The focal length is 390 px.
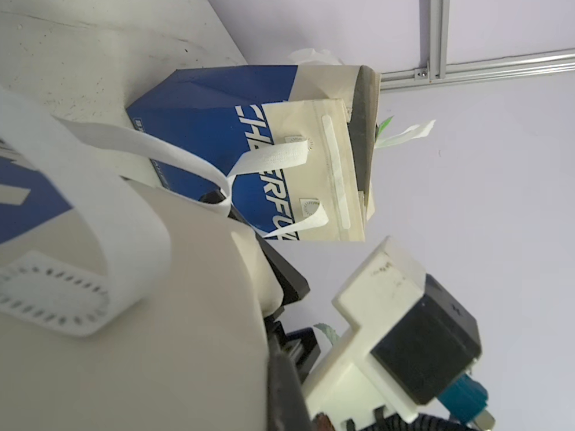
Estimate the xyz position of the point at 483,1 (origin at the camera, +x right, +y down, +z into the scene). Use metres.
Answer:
(0.335, -0.345, 0.644)

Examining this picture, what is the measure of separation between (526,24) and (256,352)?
0.811m

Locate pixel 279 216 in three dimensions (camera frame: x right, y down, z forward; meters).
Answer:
(-0.011, -0.002, 0.496)

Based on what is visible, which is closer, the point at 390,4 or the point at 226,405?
the point at 226,405

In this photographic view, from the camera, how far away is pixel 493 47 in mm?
747

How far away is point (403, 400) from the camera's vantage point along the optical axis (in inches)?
6.00

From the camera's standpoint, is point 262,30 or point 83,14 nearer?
point 83,14

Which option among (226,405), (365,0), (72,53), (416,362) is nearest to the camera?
(226,405)

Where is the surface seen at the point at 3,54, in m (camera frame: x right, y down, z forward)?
(-0.250, -0.133, 0.318)

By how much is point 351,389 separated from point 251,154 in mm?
300

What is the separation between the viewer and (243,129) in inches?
16.49

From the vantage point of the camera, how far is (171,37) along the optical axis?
549 millimetres

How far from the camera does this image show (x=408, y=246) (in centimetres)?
77.7

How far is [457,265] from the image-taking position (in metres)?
0.743

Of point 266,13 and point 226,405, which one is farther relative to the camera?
point 266,13

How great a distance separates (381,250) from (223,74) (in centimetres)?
38.5

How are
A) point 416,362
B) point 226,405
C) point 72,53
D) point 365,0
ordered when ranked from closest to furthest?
point 226,405
point 416,362
point 72,53
point 365,0

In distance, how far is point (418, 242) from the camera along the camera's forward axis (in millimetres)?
773

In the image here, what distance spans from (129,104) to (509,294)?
67.4 cm

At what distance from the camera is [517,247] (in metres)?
0.721

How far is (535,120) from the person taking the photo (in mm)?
757

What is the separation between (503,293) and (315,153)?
0.485 metres

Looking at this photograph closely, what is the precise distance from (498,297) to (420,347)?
2.151 feet
